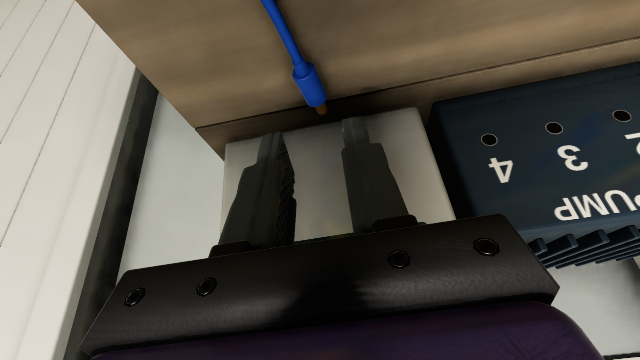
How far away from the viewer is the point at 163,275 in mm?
70

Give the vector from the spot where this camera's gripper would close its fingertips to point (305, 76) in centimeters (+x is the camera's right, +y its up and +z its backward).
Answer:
(-0.7, 4.5, -1.9)

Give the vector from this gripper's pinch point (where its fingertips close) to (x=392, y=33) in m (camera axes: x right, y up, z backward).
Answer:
(0.044, 0.069, -0.015)

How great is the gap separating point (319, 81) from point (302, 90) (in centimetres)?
1.2

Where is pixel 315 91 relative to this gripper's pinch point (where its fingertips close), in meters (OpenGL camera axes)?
(-0.001, 0.039, -0.030)

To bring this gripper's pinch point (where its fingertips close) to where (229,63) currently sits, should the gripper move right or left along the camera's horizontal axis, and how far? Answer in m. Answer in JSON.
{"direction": "left", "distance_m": 0.053}

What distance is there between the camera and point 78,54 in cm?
59.5

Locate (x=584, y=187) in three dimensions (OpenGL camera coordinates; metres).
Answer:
(0.160, -0.005, -0.172)

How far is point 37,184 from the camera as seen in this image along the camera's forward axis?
445 mm

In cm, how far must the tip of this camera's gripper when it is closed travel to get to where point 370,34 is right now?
7.6

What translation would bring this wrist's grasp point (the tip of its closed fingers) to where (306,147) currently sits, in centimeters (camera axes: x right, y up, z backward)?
(-0.9, 0.8, -6.9)

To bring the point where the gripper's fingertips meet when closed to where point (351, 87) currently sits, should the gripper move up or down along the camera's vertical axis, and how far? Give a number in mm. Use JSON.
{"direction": "up", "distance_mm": 48}

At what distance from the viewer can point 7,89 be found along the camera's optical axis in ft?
1.910

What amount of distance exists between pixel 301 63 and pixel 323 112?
0.045 m

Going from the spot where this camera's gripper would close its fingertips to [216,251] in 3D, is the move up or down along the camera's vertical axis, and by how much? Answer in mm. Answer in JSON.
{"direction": "down", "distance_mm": 38}

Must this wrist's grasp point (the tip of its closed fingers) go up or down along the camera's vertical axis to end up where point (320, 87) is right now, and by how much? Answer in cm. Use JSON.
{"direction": "up", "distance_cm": 4.3}

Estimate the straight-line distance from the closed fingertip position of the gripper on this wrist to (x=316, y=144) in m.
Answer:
0.069

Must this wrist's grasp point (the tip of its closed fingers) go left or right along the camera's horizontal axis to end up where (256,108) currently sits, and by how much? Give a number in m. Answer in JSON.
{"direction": "left", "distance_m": 0.045}

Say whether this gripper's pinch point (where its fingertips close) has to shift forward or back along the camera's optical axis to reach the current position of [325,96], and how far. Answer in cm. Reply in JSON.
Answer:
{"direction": "forward", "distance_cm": 3.9}

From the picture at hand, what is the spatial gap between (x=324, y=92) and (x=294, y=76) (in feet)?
0.079
